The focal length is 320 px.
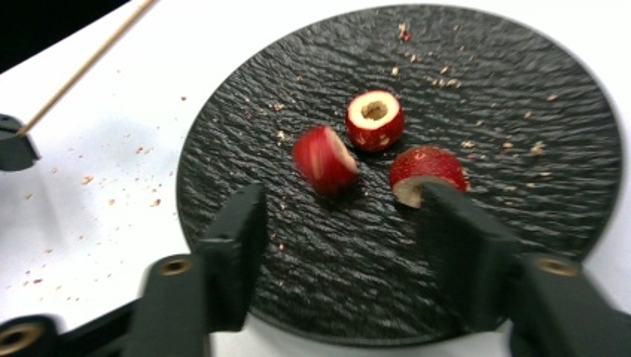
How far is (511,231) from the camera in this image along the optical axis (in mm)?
122

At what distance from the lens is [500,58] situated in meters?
0.172

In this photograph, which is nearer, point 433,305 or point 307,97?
point 433,305

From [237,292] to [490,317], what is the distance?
2.19 inches

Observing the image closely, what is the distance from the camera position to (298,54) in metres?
0.219

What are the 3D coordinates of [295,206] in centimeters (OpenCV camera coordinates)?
(-1.0, 1.4, 16.0)

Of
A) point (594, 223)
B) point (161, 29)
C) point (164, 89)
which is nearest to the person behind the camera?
point (594, 223)

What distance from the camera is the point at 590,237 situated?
0.109 metres

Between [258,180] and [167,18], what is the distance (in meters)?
0.283

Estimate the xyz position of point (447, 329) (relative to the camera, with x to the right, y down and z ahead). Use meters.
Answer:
(0.043, 0.049, 0.104)

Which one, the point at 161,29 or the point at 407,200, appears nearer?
the point at 407,200

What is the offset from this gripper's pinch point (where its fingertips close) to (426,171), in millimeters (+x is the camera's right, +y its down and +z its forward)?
(34, -9, 11)

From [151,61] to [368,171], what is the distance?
25.5 centimetres

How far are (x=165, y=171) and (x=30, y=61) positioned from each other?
1.021 ft

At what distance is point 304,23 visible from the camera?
0.275 metres

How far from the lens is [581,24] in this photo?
194mm

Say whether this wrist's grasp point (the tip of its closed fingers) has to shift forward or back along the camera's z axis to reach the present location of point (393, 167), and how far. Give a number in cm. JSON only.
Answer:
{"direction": "forward", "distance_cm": 2.3}

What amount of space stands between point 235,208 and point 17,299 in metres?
0.191

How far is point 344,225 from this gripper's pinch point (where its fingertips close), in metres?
0.038

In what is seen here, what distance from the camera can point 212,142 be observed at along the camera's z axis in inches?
7.49

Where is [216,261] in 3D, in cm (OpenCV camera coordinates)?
(-2.0, 1.7, 6.7)

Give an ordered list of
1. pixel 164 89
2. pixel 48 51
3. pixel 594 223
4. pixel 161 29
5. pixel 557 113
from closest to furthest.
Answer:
pixel 594 223 < pixel 557 113 < pixel 164 89 < pixel 161 29 < pixel 48 51

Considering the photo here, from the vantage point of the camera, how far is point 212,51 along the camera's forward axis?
0.287 m

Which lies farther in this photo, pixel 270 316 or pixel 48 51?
pixel 48 51

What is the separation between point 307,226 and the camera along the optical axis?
0.496ft

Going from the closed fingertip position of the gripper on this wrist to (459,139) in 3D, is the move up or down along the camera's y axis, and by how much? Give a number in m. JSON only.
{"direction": "up", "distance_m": 0.026}

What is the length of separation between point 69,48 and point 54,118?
0.130 m
